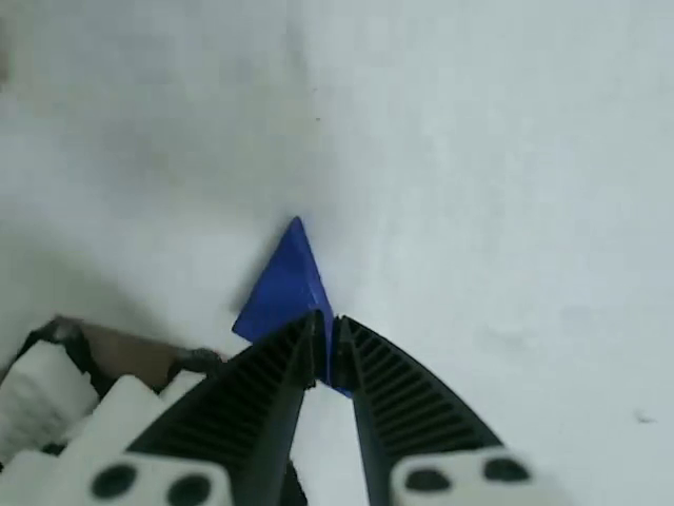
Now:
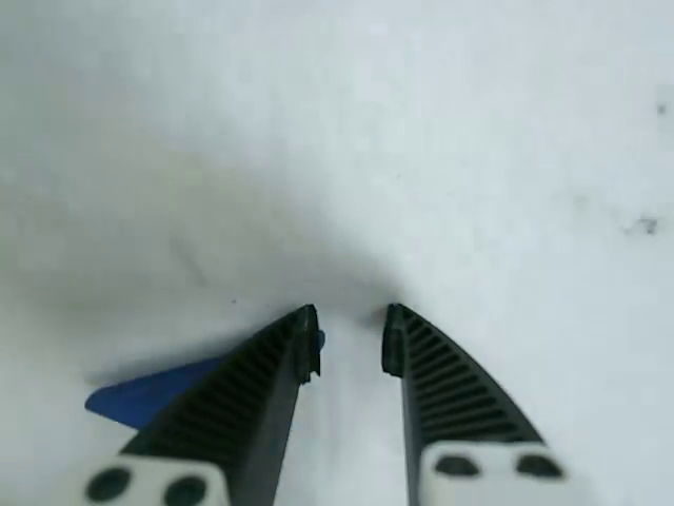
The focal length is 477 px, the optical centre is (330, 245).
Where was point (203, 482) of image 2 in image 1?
on the gripper
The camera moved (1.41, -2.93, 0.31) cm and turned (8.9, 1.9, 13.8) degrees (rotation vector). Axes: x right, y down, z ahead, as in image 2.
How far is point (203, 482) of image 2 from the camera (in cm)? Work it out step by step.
Match in image 1: it moves with the camera, so can't triangulate
Depth by eye: about 7.5 cm
